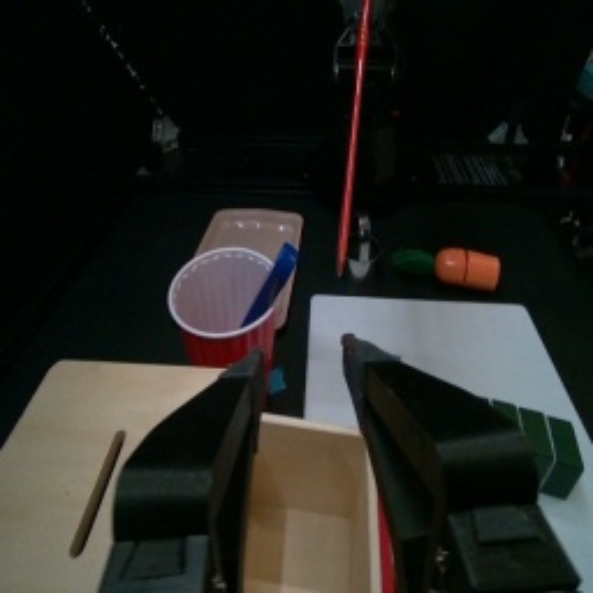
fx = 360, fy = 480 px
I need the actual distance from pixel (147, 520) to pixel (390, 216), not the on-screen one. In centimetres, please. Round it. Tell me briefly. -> roughly 67cm
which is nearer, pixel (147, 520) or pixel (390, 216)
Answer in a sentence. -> Pixel (147, 520) is closer to the camera.
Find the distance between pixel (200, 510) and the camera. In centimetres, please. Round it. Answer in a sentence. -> Its depth is about 6cm.
